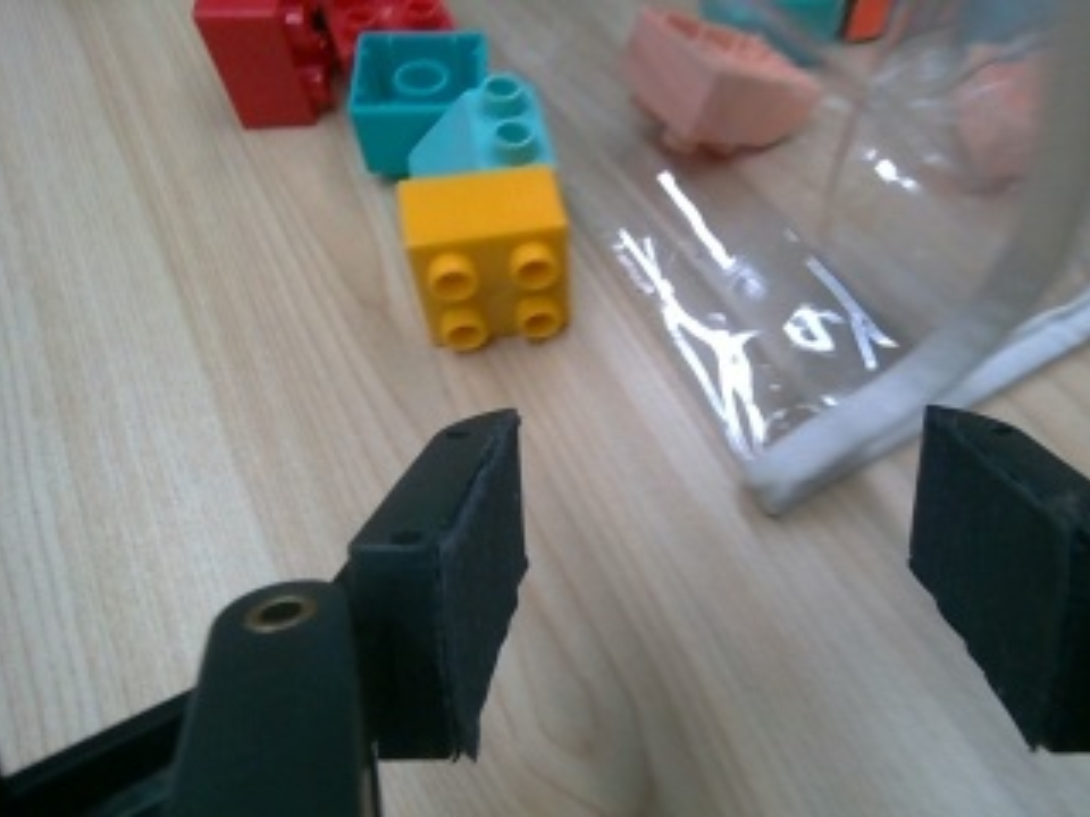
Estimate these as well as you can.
the yellow brick width (inches): 1.2
range to the yellow brick (inches): 5.7
